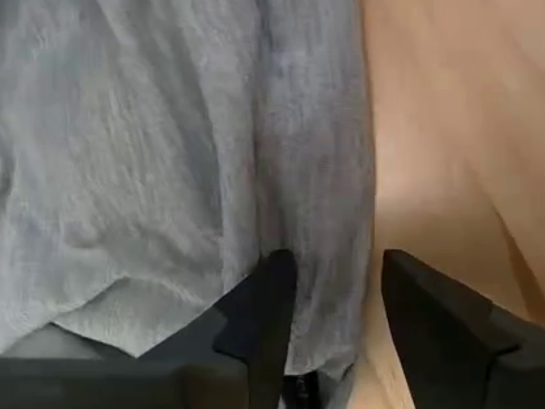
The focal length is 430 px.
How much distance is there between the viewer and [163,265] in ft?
0.397

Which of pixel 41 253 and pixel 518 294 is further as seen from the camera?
pixel 41 253

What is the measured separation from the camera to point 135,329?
126 millimetres

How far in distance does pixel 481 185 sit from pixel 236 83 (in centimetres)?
6.2

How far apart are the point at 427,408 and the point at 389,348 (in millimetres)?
25

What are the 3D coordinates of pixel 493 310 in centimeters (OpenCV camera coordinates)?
(3.8, 1.8, 7.1)

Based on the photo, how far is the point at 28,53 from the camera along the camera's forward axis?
13.8 centimetres

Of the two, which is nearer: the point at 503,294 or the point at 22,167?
the point at 503,294

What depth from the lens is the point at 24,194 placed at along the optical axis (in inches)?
5.58

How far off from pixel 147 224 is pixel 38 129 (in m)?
0.049

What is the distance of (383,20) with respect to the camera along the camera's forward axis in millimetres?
97

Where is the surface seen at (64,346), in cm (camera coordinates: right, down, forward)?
(-6.5, 4.4, 13.9)

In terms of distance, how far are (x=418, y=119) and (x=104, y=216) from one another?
9.0cm

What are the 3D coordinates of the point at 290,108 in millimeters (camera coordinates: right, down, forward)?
(4, -23, 103)

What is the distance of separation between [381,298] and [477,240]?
2.6 centimetres

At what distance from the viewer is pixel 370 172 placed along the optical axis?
9.8 centimetres

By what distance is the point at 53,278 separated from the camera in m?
0.136

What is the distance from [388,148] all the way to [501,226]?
1.18 inches

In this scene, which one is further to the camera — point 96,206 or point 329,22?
point 96,206

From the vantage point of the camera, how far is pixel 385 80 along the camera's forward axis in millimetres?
97

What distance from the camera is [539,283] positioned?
3.37 inches
